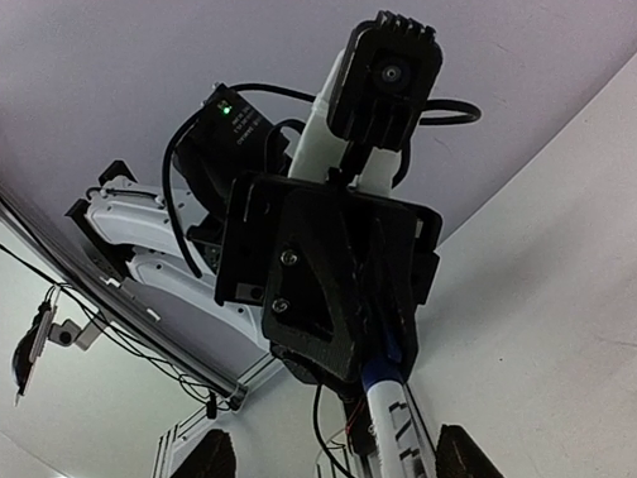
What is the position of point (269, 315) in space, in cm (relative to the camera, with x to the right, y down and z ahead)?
(-2.0, 3.2, 17.9)

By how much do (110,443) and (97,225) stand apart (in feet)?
3.267

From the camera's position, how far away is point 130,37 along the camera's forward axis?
50.1 cm

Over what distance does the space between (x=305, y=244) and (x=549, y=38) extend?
0.610 meters

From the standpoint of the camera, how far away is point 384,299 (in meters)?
0.139

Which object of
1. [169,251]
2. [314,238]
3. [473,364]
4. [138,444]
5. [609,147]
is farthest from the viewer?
[138,444]

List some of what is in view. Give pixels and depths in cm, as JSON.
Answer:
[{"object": "marker", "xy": [396, 454], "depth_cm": 9.1}]

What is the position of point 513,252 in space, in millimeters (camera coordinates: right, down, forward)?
(242, 17, 503)

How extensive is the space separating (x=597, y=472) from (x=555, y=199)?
35.2 centimetres

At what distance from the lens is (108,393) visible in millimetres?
1005

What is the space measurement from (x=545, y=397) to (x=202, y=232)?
0.332m

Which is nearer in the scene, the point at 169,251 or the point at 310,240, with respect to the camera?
the point at 310,240

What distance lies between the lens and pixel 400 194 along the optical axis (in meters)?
0.627

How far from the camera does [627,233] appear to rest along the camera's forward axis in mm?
380

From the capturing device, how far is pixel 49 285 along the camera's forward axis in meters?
0.797

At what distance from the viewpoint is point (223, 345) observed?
713 millimetres

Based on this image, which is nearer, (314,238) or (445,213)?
(314,238)

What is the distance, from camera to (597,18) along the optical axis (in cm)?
53.9
